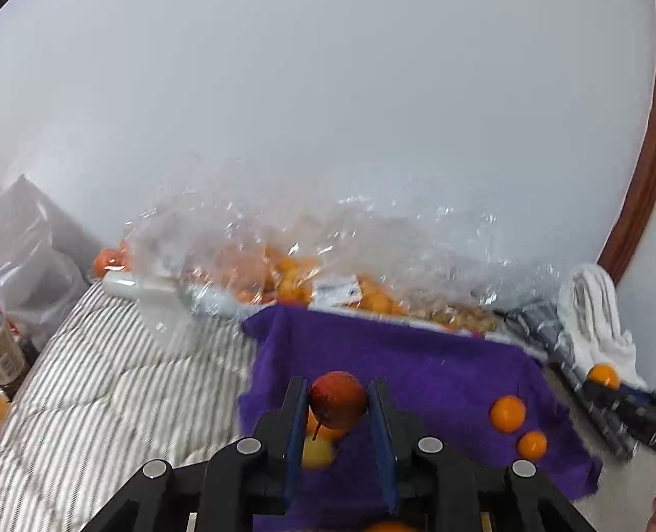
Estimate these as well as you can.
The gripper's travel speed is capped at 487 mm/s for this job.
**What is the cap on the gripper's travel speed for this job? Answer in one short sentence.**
The travel speed is capped at 487 mm/s.

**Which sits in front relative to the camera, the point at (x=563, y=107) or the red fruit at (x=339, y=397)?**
red fruit at (x=339, y=397)

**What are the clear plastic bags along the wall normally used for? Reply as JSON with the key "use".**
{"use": "holding and carrying items such as food"}

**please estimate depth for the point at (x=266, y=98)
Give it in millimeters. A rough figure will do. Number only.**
358

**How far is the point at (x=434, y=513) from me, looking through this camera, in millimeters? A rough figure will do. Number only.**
47

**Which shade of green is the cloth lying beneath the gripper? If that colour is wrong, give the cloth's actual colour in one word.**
Purple

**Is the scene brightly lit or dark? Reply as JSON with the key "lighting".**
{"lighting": "brightly lit"}

